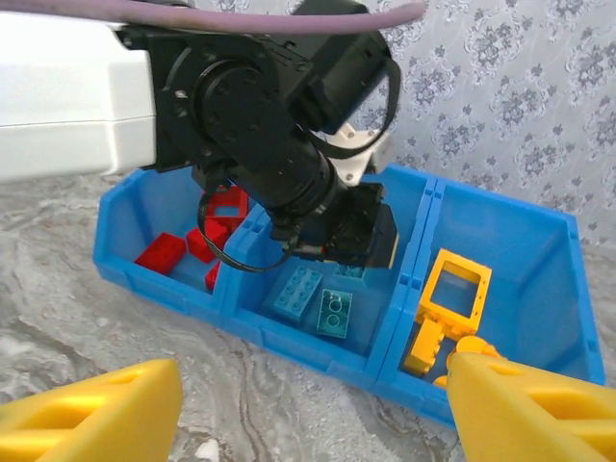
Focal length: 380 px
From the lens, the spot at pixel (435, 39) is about 45.9 cm away.
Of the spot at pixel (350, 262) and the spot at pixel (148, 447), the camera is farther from the spot at pixel (350, 262).
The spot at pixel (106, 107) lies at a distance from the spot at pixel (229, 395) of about 29.4 cm.
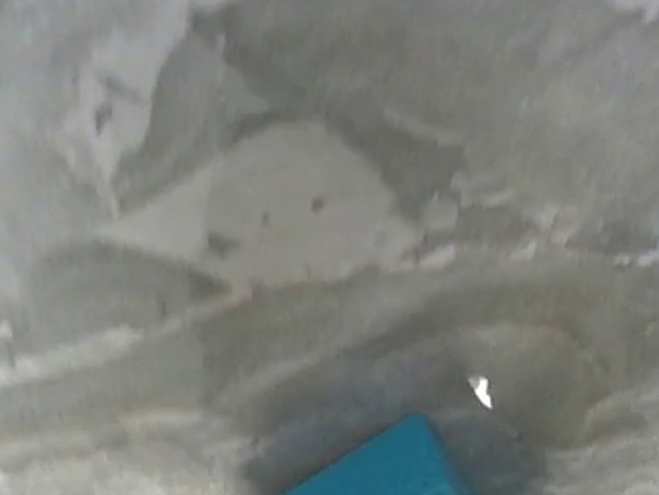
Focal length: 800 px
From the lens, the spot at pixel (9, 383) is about 10.9 cm away.
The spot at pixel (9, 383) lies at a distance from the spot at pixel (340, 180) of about 5.4 cm.
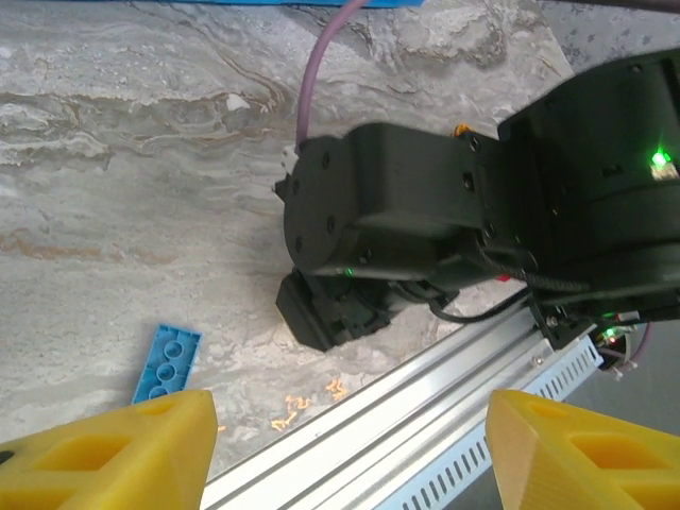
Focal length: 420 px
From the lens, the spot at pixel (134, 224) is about 32.8 cm away.
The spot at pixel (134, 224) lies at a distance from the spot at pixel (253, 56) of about 21.1 cm.
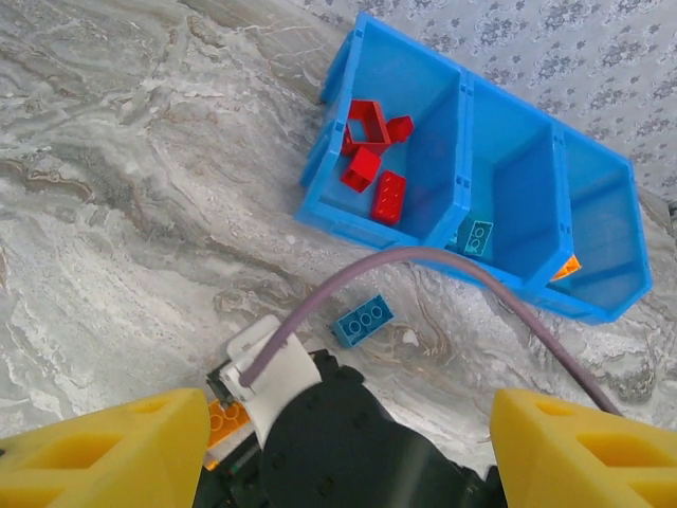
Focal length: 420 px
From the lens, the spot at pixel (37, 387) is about 32.7 cm away.
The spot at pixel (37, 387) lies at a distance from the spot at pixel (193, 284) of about 14.6 cm.
